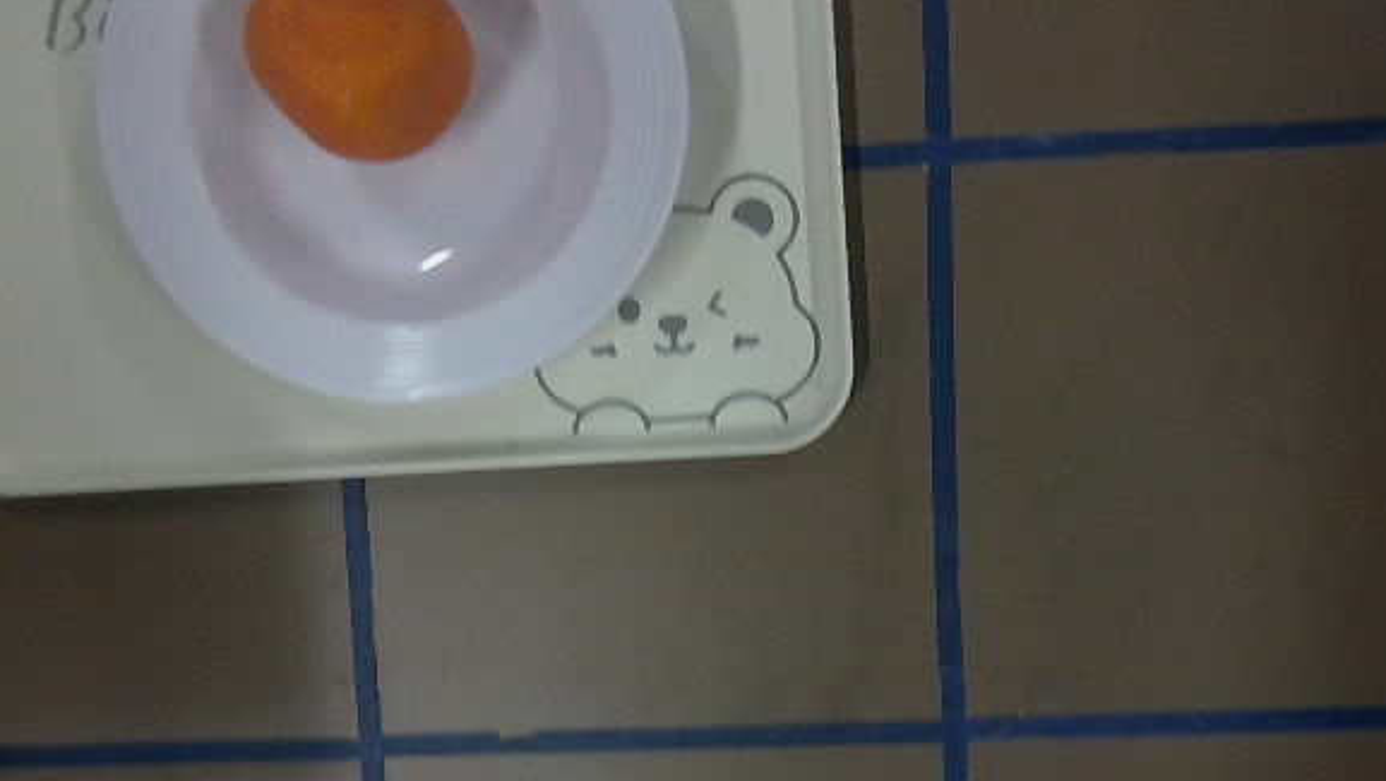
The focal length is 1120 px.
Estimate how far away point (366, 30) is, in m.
0.39
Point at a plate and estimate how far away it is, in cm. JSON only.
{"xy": [435, 272], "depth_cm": 44.6}
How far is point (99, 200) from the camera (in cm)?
45.1
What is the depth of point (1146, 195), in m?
0.43
